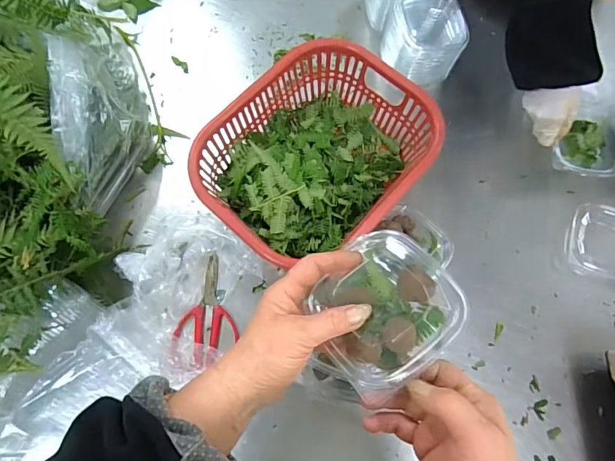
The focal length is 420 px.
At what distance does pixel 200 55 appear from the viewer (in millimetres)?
821

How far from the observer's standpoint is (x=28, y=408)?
20.53 inches

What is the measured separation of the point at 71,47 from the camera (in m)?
0.669

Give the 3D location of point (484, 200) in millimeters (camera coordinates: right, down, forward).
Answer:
(302, -52, 713)

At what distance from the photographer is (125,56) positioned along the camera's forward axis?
2.610 feet

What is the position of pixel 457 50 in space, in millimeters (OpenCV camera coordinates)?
(262, -313, 728)

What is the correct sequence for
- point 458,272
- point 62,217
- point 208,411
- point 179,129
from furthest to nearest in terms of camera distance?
point 179,129
point 458,272
point 62,217
point 208,411

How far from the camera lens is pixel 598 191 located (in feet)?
2.402

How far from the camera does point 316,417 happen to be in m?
0.606

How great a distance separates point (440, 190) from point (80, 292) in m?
0.588

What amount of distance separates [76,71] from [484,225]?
27.15 inches

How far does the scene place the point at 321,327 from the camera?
0.317m

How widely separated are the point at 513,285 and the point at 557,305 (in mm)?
72

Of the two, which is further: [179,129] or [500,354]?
[179,129]

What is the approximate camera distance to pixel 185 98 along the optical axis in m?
0.795

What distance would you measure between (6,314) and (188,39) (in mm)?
591

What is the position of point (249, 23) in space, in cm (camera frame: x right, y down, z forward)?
(-11.7, -41.6, 84.1)

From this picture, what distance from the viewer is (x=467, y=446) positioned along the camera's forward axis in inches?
10.78

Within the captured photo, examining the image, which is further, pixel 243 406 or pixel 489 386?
pixel 489 386

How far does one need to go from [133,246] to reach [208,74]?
14.34 inches

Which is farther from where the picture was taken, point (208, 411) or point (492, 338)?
point (492, 338)

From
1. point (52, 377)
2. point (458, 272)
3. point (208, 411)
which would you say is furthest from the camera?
point (458, 272)

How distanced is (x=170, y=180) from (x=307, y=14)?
1.439 ft
